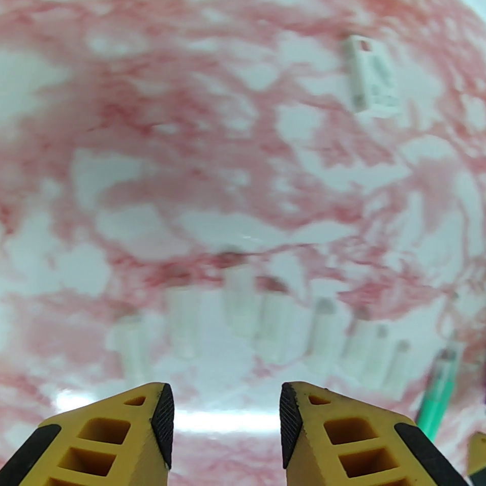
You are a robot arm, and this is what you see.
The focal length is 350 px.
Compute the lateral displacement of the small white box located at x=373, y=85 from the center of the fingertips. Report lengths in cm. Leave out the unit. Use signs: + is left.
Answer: -10.5
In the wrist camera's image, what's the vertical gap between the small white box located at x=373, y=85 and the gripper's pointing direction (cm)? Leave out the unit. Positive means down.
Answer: -7.6
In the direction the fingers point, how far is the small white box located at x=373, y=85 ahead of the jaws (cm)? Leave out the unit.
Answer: 14.4
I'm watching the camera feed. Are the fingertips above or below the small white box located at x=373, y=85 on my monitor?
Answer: below
